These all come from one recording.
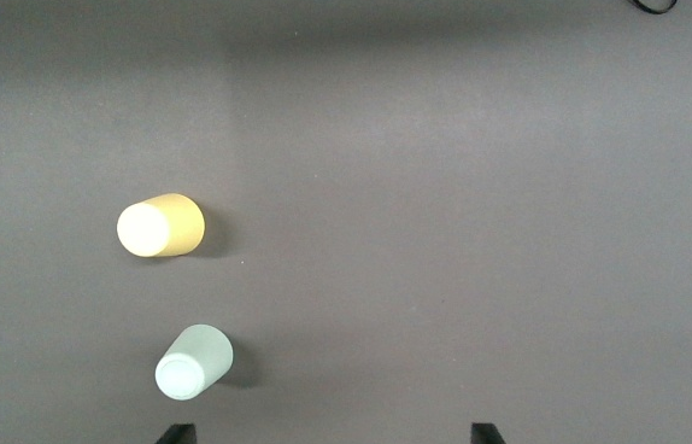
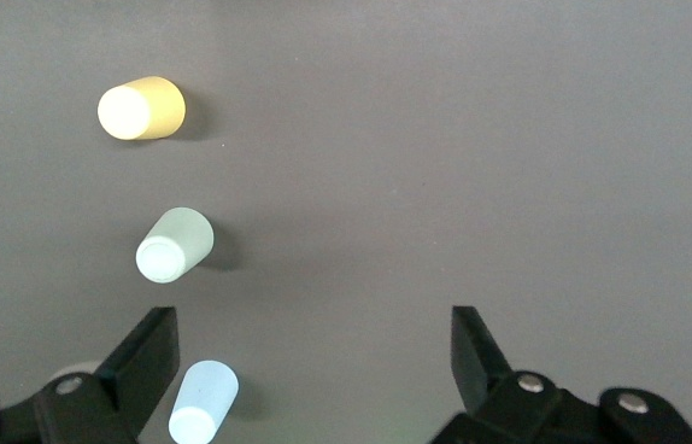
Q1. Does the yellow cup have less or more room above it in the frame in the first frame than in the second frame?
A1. more

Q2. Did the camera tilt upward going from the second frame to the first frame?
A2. yes

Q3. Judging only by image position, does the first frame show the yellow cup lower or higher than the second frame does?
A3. lower

